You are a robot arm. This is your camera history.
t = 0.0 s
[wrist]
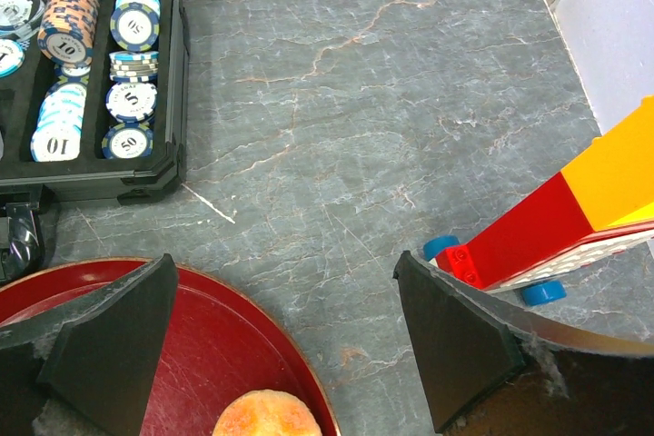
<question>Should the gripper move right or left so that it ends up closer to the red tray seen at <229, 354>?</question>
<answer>Left</answer>
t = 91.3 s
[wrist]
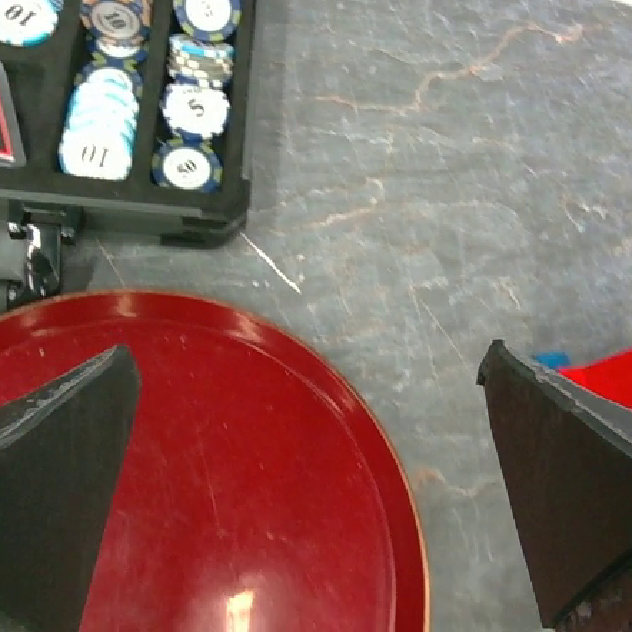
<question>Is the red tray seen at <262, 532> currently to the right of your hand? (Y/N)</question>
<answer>N</answer>
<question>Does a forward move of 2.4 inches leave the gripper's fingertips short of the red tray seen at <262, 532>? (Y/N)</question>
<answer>N</answer>
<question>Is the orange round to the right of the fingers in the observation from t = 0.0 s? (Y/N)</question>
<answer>N</answer>
